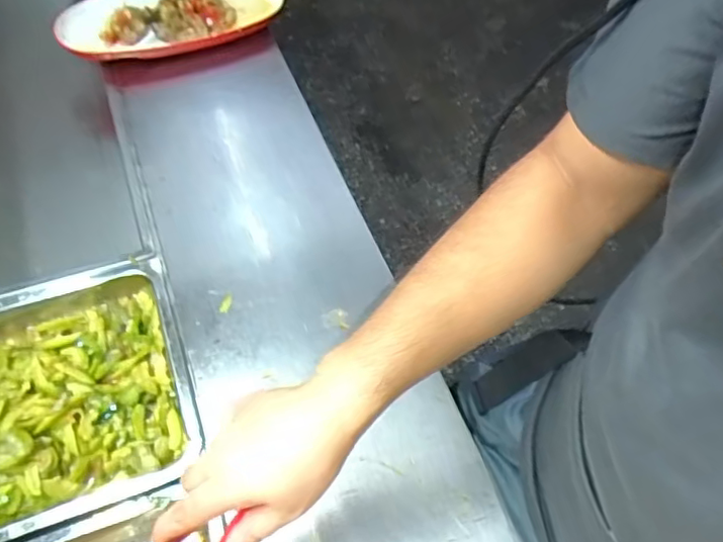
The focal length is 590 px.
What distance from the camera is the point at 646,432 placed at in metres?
0.300

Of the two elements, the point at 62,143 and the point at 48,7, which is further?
the point at 48,7

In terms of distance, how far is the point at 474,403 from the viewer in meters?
0.578

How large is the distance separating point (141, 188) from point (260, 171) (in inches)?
5.87

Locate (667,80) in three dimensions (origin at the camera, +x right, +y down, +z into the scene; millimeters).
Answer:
(151, -94, 290)

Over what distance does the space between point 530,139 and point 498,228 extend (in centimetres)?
168.3

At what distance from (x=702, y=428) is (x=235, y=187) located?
61.8cm

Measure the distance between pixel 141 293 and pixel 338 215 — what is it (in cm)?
24.8

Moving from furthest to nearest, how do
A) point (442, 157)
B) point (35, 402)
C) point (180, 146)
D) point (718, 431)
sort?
point (442, 157) > point (180, 146) > point (35, 402) > point (718, 431)

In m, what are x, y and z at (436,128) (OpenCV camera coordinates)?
(0.236, -0.445, 1.871)

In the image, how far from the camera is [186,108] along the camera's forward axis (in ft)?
2.669

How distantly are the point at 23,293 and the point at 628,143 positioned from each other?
0.620 meters

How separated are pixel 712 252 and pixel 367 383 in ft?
0.678

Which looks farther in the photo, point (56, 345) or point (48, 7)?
point (48, 7)

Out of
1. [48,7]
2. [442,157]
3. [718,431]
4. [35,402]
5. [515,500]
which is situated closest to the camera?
[718,431]

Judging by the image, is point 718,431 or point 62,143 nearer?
point 718,431

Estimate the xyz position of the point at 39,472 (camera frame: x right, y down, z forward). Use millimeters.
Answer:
(-296, 186, 554)

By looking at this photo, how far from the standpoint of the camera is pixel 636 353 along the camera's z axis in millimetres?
321

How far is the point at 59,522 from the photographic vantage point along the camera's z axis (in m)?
0.531

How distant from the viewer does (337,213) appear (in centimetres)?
74.0

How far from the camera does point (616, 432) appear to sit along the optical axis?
0.330 meters

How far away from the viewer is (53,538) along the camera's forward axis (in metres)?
0.521

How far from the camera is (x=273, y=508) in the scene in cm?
37.7
